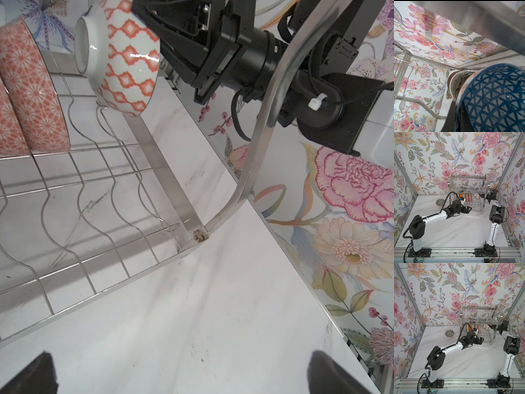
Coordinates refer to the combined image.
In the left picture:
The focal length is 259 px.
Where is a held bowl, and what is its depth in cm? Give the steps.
Location: (125, 60)
Edges: (76, 56), (159, 56)
Apparent span = 159 - 76 = 83 px
Physical span ~ 7.9 cm
Distance = focal length * physical span / apparent span = 259 * 7.9 / 83 = 24.7 cm
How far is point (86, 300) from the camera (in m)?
0.28
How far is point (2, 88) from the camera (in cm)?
19.6
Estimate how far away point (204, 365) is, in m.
0.31
